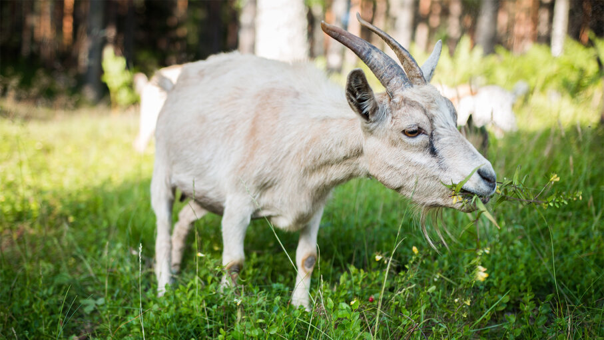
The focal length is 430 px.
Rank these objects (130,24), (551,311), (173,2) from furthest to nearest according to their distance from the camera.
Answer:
(173,2) > (130,24) > (551,311)

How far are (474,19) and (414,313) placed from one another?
30.0 m

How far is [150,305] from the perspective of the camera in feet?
9.16

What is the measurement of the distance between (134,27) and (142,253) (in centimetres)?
2693

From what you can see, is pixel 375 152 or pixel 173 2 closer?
pixel 375 152

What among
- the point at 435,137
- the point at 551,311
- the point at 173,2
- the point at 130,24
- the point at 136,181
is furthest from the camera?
the point at 173,2

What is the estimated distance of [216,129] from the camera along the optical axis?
3.46m

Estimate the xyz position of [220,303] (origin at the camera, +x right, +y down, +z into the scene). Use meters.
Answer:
(-0.52, 0.84, 2.74)

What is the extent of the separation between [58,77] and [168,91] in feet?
46.6

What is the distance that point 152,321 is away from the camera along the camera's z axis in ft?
8.48

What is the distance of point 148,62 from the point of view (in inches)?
965

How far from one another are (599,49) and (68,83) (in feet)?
59.8

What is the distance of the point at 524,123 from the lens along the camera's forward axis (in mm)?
6410

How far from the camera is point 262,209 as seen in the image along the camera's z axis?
318 centimetres

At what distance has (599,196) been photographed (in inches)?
166

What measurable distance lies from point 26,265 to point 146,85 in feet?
14.8

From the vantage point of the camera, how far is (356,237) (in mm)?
3869

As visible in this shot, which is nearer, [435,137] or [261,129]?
[435,137]

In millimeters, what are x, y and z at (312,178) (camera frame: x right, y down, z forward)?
(75, 59, 3045)

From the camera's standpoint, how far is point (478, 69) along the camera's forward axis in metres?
10.8

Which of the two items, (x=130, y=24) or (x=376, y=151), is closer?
(x=376, y=151)

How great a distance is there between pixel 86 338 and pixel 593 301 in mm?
3300

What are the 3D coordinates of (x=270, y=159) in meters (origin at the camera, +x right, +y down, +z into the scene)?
(-0.22, -0.08, 3.09)
